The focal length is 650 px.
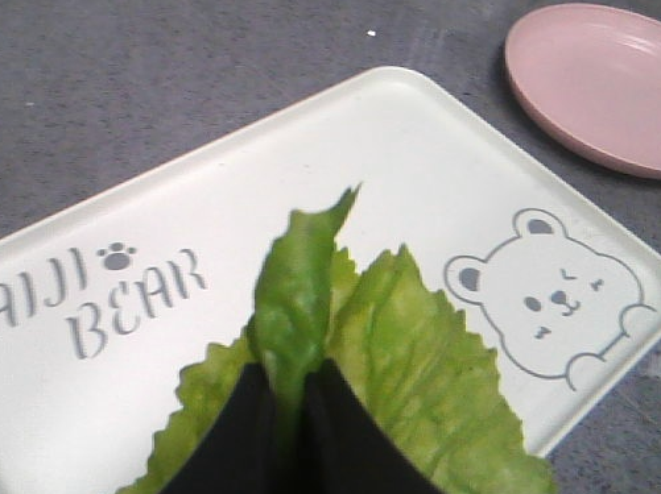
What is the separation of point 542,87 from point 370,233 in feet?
0.700

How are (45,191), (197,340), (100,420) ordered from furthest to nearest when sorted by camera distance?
1. (45,191)
2. (197,340)
3. (100,420)

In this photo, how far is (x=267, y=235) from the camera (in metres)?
0.397

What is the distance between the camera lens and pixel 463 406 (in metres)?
0.139

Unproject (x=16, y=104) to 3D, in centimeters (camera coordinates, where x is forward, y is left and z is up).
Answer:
(43.5, 21.5, 9.8)

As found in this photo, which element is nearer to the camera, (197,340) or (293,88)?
(197,340)

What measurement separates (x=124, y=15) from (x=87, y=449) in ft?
1.166

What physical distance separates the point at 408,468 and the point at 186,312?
28.8 centimetres

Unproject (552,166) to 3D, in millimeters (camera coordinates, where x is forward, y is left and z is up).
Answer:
(483, -158, 58)

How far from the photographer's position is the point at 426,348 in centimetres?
14.0

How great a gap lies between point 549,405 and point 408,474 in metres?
0.306

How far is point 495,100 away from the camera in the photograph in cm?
51.5

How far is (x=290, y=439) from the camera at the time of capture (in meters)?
0.107

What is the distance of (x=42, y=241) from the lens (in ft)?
1.197

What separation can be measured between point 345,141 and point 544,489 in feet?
1.142

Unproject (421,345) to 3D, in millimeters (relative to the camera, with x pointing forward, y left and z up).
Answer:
(140, -19, -21)

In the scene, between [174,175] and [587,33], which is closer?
[174,175]

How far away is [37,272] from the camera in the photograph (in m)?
0.355

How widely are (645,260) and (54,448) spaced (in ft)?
1.182

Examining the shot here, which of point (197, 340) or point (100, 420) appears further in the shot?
point (197, 340)

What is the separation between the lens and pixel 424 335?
14.1cm

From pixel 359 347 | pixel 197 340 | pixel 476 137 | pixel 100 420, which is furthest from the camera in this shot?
pixel 476 137

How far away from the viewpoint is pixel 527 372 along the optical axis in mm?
371
